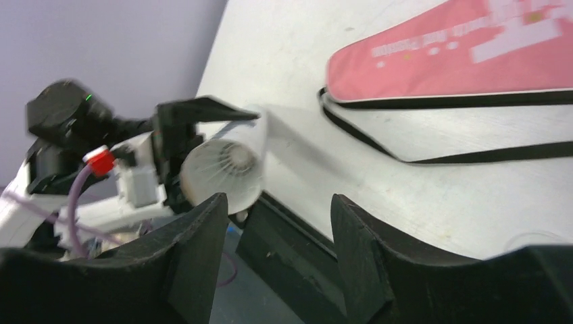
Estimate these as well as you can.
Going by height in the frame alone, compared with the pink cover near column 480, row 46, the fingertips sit lower.
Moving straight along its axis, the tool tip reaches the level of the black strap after 14 centimeters.
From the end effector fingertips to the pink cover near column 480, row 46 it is 38 centimeters.
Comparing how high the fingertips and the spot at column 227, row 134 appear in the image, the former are lower.
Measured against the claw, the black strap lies right.
